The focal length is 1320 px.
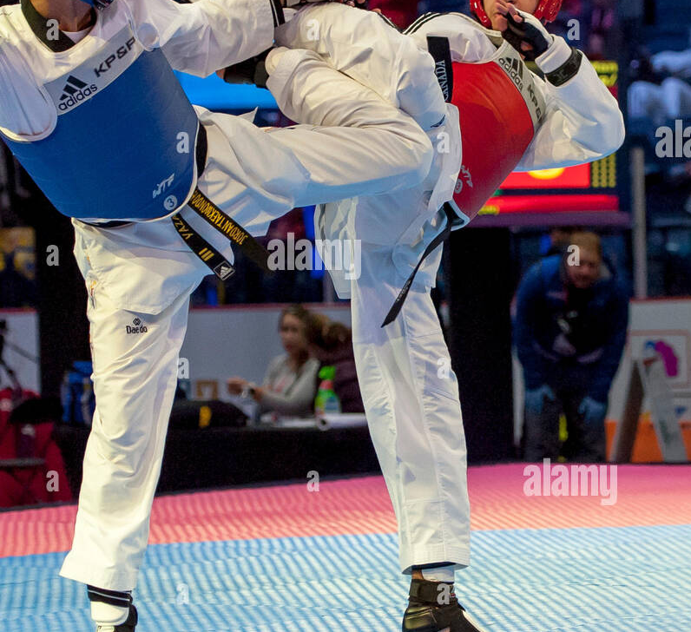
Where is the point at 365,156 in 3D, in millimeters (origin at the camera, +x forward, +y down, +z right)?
(2917, -351, 43)

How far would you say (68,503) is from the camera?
578cm

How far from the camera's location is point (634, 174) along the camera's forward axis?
7812mm

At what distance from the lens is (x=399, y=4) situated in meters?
9.57

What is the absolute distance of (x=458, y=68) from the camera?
11.6 ft

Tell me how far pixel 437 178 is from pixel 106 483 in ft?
3.53

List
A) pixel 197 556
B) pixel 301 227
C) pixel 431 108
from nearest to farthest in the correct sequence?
pixel 431 108 → pixel 197 556 → pixel 301 227

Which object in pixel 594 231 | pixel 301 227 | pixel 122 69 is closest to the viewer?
pixel 122 69

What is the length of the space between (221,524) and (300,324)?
1969 mm

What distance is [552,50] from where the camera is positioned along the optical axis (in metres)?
3.25

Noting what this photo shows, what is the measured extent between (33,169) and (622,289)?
15.2 ft

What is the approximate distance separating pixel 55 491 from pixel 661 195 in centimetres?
440

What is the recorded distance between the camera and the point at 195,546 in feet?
15.6

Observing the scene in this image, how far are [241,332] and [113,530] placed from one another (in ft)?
17.1

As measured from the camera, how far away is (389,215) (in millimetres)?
3123

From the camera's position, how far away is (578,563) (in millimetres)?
4206

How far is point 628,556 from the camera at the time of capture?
14.2ft

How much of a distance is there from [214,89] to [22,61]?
277 cm

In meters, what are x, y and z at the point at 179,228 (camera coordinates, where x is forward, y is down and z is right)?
(2.80, -0.19, -0.35)

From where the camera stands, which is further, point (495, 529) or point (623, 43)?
point (623, 43)

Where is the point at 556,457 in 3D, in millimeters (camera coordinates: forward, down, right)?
(6958, 741, 1103)

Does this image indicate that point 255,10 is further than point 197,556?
No

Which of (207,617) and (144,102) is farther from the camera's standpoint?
(207,617)
